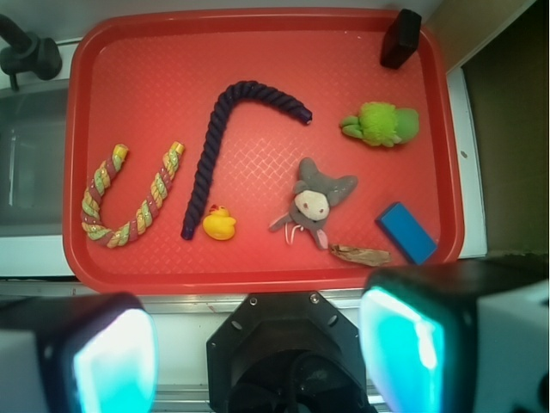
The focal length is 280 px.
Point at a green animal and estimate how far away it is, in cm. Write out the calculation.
Pixel: (381, 124)
Edge pixels: (341, 122), (418, 126)
Apparent size = √((418 − 341)² + (126 − 122)²) = 77 px
True size ≈ 8.0 cm
Distance = focal length × true size ÷ apparent size = 280 × 8.0 ÷ 77 = 29.1 cm
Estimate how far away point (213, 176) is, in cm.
29.8
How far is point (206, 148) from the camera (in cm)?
29.1
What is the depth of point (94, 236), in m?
0.28
